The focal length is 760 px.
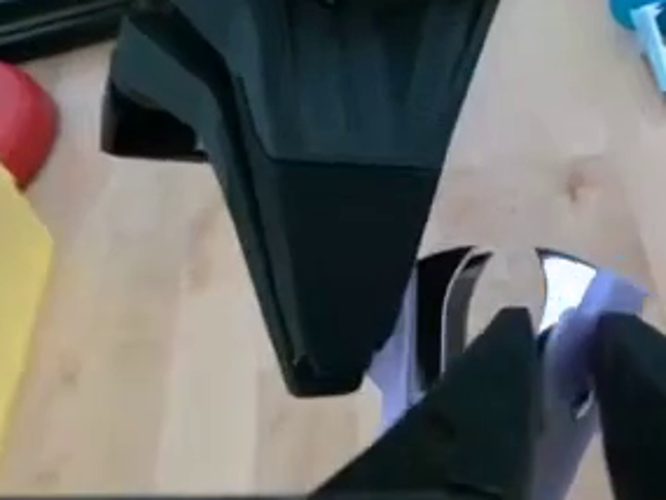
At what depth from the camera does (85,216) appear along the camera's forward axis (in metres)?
0.473

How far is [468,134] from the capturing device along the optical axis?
1.333 ft

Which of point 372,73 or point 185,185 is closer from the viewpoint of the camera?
point 372,73

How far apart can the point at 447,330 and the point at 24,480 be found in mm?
321

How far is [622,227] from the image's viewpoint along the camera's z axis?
1.117ft

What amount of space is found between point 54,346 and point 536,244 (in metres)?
0.251

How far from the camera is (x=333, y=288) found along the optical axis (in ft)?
0.386

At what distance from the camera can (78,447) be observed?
38.3cm

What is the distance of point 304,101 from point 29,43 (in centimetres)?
52.2

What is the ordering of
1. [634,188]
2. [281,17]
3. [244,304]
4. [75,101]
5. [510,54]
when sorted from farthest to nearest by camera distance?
1. [75,101]
2. [510,54]
3. [244,304]
4. [634,188]
5. [281,17]

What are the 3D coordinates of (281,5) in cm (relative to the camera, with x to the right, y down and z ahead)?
(-0.7, -3.7, 11.7)

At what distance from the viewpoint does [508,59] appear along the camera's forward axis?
1.407 ft

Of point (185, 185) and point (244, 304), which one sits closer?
point (244, 304)

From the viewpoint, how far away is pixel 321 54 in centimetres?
12.1

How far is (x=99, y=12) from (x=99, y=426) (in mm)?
316

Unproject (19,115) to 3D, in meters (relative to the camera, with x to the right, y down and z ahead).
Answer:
(-0.190, -0.085, 0.513)

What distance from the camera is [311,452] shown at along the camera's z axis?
0.338 metres

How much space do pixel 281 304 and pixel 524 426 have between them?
55mm

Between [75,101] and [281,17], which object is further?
[75,101]

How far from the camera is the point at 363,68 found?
122 mm

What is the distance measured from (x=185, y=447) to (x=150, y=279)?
0.335ft

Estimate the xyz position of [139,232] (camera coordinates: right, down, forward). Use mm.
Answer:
(-104, -11, 451)

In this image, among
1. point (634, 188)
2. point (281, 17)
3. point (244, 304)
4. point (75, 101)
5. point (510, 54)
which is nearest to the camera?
point (281, 17)
